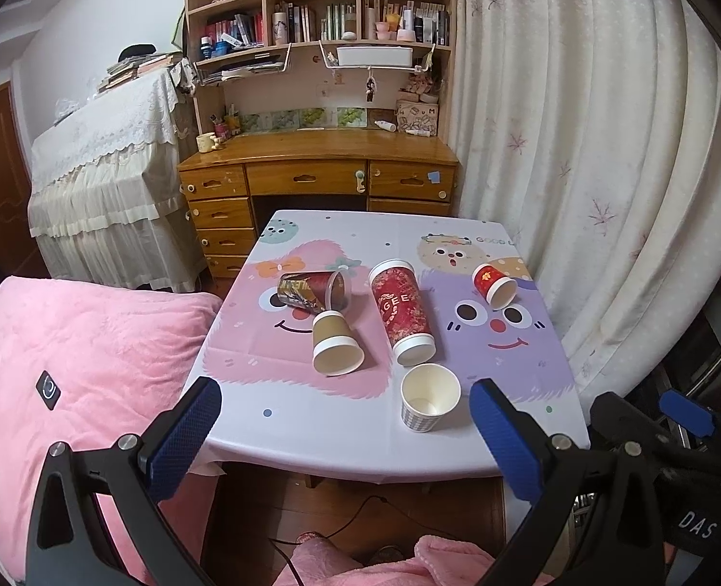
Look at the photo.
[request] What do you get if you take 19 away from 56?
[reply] Taking 19 away from 56 leaves 37.
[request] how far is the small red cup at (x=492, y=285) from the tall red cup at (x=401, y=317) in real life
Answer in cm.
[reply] 22.7
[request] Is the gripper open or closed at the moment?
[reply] Open
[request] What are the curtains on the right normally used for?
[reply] They are normally used to cover a window and block out light.
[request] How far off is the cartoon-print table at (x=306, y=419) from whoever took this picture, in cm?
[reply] 41.1
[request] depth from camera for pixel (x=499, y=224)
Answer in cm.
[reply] 86.3
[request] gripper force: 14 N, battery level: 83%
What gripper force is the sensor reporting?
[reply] 14 N
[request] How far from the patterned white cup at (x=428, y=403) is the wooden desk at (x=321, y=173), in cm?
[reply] 106.8
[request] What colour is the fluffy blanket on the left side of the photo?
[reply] Pink
